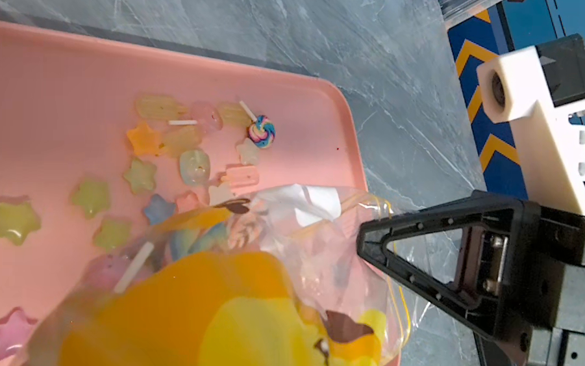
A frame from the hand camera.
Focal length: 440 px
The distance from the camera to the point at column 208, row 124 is 324 mm.
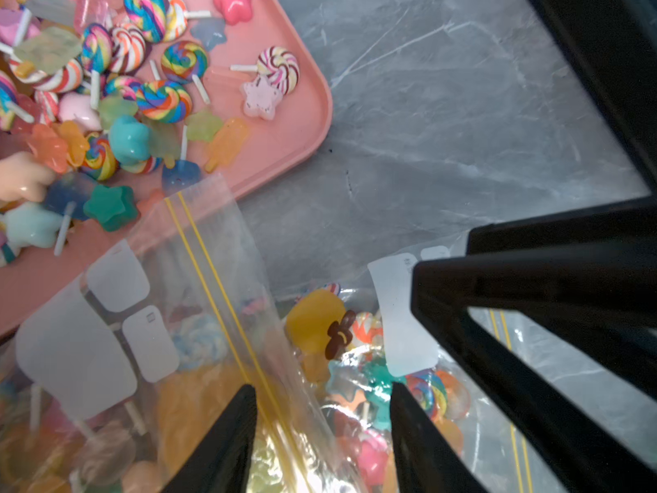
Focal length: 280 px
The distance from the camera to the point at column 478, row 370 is 68 mm.
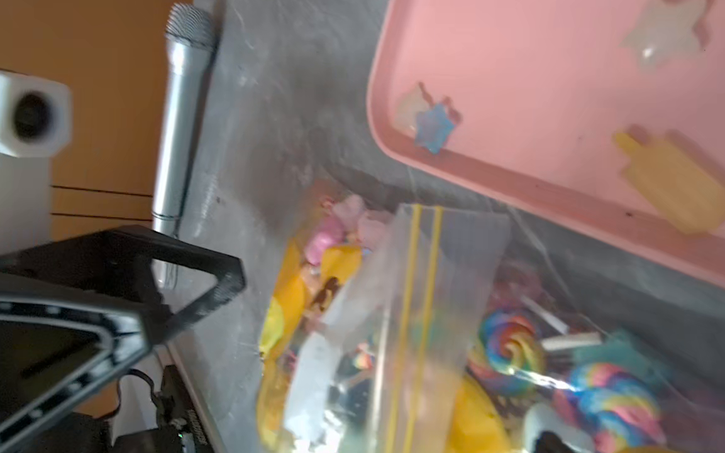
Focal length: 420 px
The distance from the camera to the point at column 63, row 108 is 189 mm.
